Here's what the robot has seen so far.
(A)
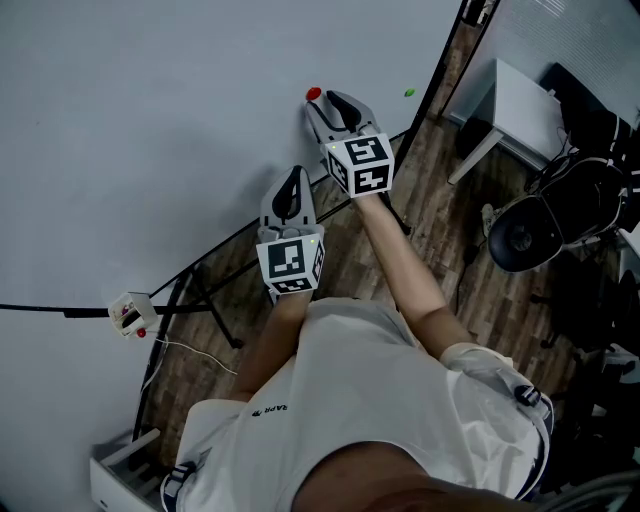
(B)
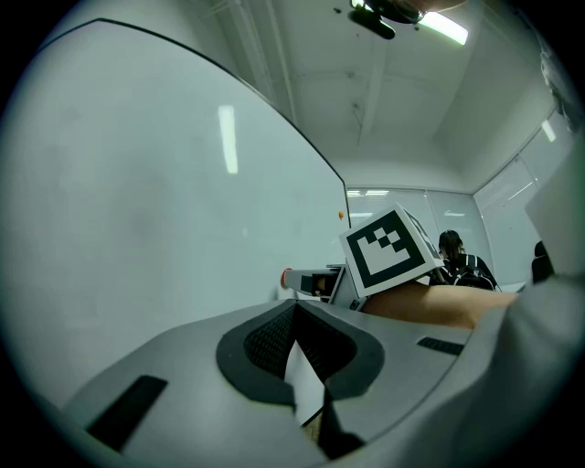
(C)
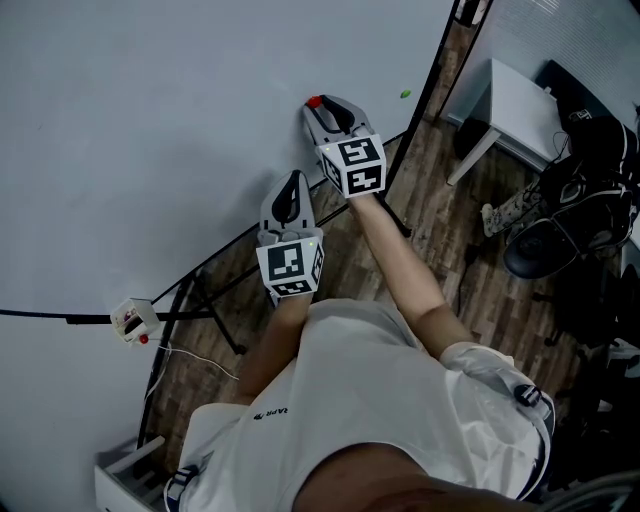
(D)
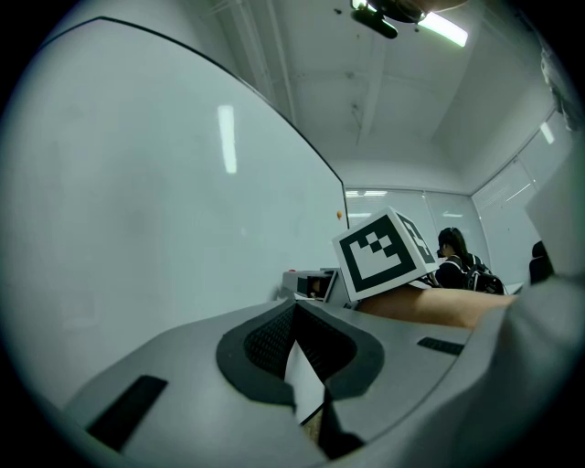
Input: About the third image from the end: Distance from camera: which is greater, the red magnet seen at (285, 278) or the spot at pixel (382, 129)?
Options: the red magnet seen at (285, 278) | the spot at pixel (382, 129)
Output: the spot at pixel (382, 129)
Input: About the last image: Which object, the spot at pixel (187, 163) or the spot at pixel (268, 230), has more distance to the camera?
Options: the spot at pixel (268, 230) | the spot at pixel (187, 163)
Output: the spot at pixel (268, 230)
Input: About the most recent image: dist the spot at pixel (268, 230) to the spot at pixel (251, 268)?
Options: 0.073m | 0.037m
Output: 0.073m
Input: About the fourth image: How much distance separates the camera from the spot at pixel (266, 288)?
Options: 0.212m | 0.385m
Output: 0.212m
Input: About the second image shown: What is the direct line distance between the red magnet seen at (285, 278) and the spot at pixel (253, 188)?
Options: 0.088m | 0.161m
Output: 0.161m
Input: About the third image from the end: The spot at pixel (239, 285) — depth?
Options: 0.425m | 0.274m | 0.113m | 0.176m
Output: 0.176m
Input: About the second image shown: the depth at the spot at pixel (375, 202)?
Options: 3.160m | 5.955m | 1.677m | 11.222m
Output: 1.677m
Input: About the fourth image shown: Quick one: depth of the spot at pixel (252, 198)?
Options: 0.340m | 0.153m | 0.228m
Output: 0.228m
